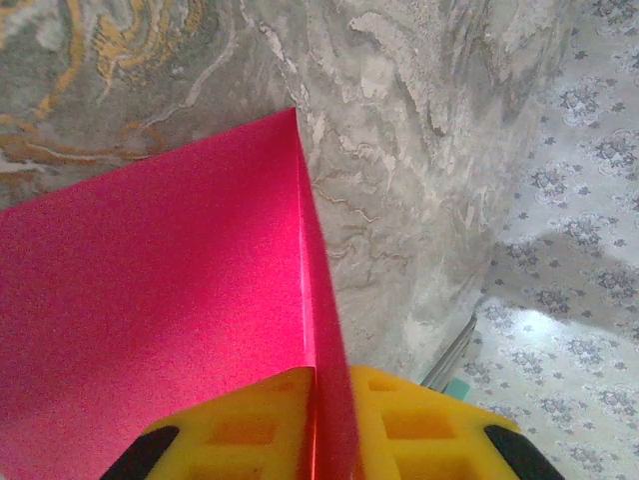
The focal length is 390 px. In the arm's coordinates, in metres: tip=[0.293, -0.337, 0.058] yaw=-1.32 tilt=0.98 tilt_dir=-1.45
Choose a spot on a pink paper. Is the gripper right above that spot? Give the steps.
Pink paper: at (161, 289)
Where the gripper would land: (226, 328)
Error right in the picture ≈ -0.014 m
Error up in the picture ≈ 0.022 m
Picture right, in the arm's axes = (cos(yaw), sin(yaw)) = (cos(-1.32), sin(-1.32)) = (0.248, -0.969)
Picture up, in the arm's axes = (-sin(yaw), cos(yaw)) = (0.969, 0.248)
Move = error right * picture right + error up * picture up = -0.014 * (0.248, -0.969) + 0.022 * (0.969, 0.248) = (0.018, 0.019) m
Goal = tip + move = (0.293, -0.337) + (0.018, 0.019) = (0.311, -0.318) m
Length of the move = sqrt(0.018^2 + 0.019^2) = 0.026 m
Lined up (within 0.02 m)? 0.026 >= 0.02, so no
